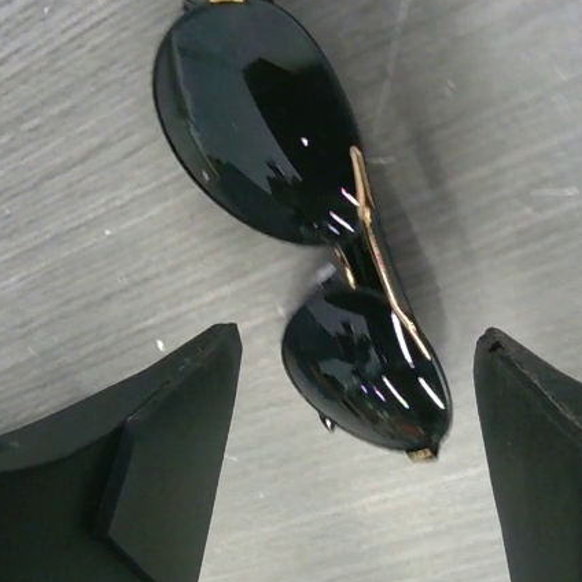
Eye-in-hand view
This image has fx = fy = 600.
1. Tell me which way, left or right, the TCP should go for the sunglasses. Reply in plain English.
From the hand's current position, the sunglasses is to the left.
